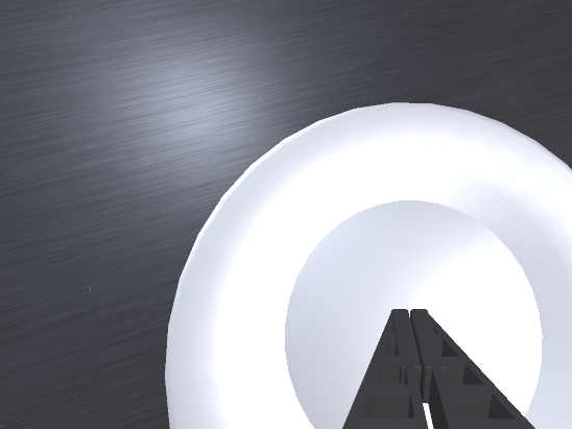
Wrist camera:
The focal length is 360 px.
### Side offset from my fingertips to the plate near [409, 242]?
right 9mm

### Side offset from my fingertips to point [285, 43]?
left 63mm

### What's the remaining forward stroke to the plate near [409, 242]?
58mm

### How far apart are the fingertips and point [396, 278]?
48mm

